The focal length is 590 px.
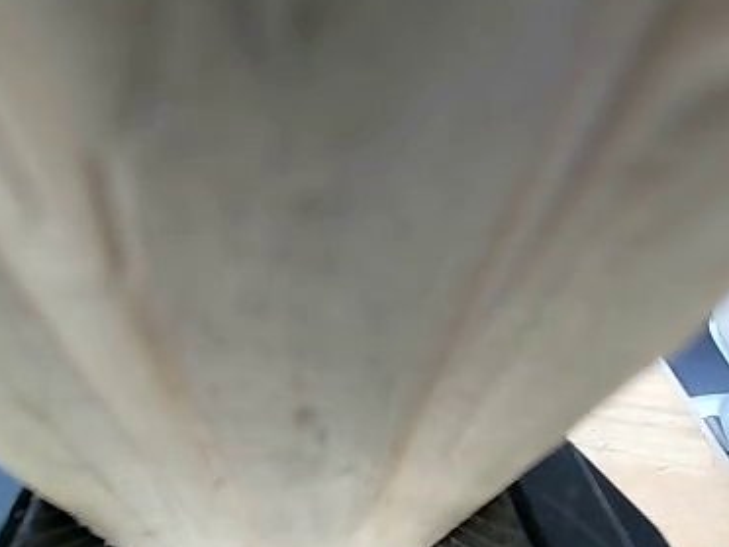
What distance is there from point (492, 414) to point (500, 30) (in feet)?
0.11

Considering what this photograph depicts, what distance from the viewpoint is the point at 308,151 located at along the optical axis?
0.04 meters

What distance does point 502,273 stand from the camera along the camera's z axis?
43mm

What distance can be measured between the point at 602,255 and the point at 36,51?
0.123 feet

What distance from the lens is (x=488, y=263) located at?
4.2 centimetres

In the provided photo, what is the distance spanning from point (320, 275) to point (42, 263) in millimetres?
19

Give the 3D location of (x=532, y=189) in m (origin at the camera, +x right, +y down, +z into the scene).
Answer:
(0.010, -0.005, 0.039)

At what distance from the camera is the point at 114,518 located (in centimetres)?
6.3

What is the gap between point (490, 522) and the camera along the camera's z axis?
0.07m

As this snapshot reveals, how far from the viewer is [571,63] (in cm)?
3.5

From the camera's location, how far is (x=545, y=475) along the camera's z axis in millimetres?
66

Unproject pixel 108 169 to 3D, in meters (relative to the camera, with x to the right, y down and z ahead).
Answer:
(-0.015, -0.006, 0.035)

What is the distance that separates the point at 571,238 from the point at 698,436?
234mm

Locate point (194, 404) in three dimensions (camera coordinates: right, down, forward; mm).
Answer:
(-15, 11, 50)

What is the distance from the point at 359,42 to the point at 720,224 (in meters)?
0.03

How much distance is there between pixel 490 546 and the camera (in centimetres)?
6.6

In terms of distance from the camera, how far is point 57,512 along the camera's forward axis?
0.199 feet

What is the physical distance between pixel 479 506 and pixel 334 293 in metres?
0.04
